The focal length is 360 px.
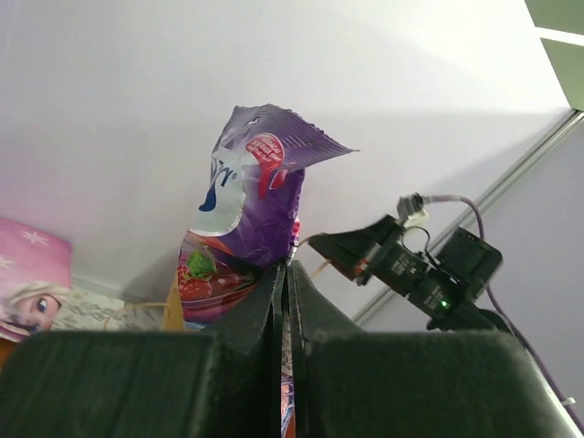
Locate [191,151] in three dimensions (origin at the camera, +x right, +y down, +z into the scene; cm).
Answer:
(-17.4, -12.1, 60.5)

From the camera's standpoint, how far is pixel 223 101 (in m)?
0.573

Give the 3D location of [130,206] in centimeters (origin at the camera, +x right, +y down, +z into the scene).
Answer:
(-28.7, -2.9, 62.5)

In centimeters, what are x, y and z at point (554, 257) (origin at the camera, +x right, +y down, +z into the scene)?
(58.6, 7.8, 78.8)

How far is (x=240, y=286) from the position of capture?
142 mm

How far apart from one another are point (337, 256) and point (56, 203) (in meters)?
0.463

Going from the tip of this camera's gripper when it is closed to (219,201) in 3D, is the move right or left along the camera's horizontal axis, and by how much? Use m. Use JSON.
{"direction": "left", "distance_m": 0.026}

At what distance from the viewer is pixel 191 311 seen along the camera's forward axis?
142mm

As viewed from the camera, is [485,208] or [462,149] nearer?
[462,149]

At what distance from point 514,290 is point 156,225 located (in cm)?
79.8

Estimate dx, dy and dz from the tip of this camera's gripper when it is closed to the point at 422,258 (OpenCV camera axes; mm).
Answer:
(177, 29, 325)

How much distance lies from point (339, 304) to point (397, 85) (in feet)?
2.023

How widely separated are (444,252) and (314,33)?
1.275 ft

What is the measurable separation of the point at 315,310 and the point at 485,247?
411mm

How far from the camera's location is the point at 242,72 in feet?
1.823

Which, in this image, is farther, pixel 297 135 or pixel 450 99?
pixel 450 99

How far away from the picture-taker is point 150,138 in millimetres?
567

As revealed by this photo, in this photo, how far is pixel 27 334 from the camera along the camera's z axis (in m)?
0.445

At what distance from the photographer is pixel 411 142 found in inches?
30.04

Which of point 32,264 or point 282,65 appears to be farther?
point 282,65

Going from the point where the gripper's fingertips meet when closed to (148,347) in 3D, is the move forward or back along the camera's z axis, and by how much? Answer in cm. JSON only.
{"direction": "back", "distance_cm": 11.5}

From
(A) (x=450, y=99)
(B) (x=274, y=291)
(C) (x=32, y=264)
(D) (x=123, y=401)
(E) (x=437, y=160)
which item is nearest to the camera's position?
(D) (x=123, y=401)

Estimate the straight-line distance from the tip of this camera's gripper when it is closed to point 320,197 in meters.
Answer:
0.625

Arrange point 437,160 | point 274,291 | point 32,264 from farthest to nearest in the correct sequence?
point 437,160
point 32,264
point 274,291

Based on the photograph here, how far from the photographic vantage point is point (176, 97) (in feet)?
1.786

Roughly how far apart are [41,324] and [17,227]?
17.9 cm

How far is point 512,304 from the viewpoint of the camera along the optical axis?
80.7 centimetres
